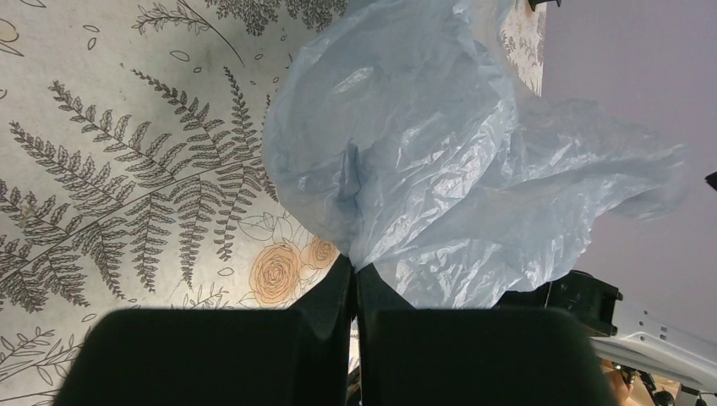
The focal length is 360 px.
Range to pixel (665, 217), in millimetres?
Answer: 661
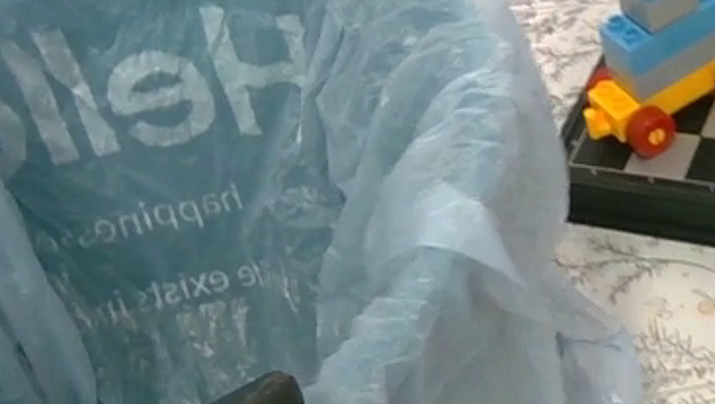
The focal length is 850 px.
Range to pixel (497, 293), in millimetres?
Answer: 185
